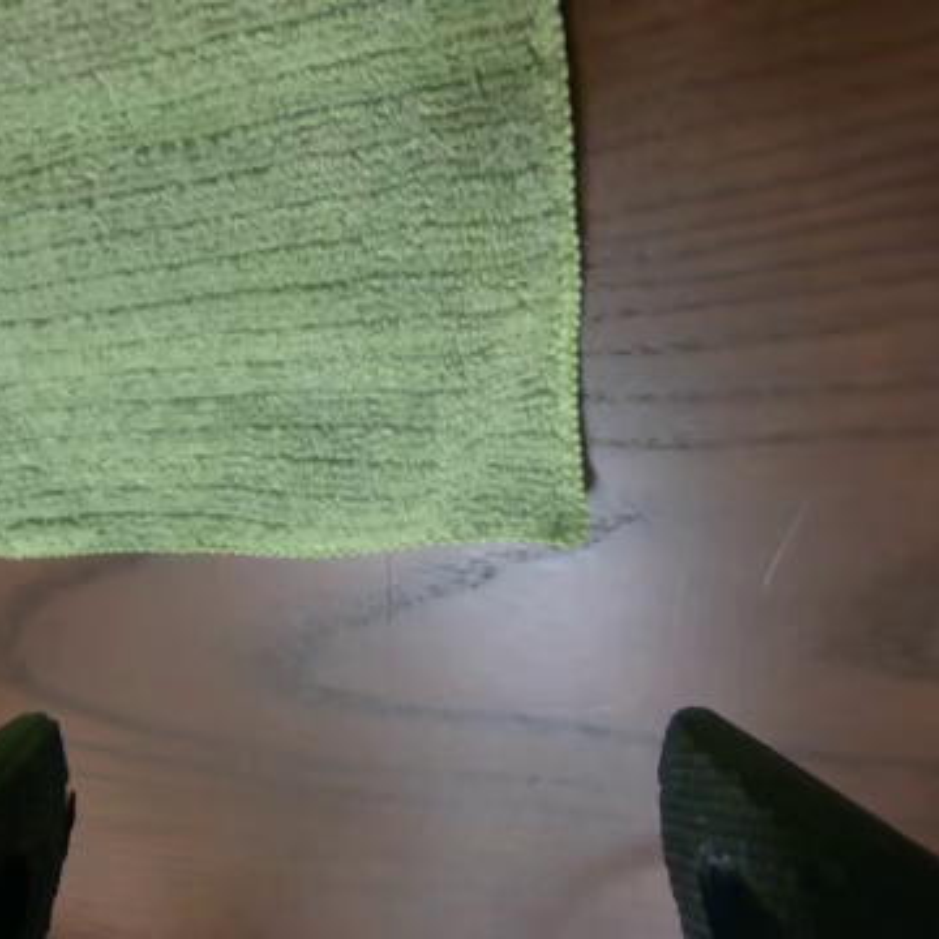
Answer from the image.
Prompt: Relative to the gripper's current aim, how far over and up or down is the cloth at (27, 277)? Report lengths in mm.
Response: In the plane perpendicular to the gripper's axis, the tool must move to align with the cloth by 72 mm left and 32 mm up.

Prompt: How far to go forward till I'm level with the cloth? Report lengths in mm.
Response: Ignoring sideways offset, the cloth is ahead of the fingertips along the gripper's axis by 114 mm.

